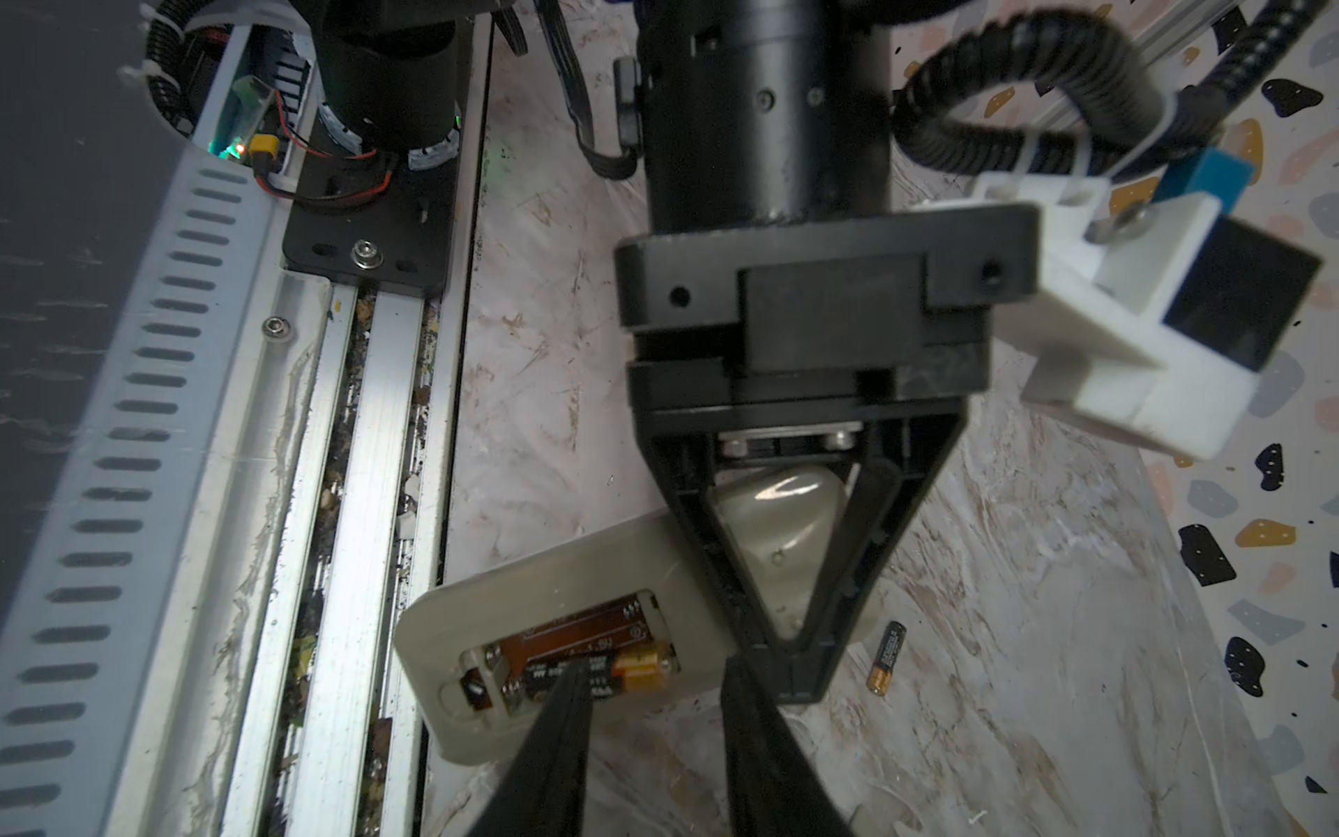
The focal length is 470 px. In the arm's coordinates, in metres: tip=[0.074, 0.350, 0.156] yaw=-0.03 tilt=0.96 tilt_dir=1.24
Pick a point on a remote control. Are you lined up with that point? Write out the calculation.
Remote control: at (507, 580)
Going straight down, the gripper lands at: (604, 673)
Error right in the image ≈ -0.026 m
Error up in the image ≈ 0.021 m
Image right, in the arm's axes = (cos(yaw), sin(yaw)) = (cos(-0.03), sin(-0.03)) = (1.000, -0.030)
Image up, in the arm's axes = (-sin(yaw), cos(yaw)) = (0.030, 1.000)
Move = error right × image right + error up × image up = -0.026 × (1.000, -0.030) + 0.021 × (0.030, 1.000) = (-0.025, 0.022) m
Target = tip + move = (0.074, 0.350) + (-0.025, 0.022) = (0.049, 0.372) m
Distance to move = √((-0.025)² + 0.022²) = 0.033 m
Lined up (within 0.02 m)? 0.033 ≥ 0.02, so no
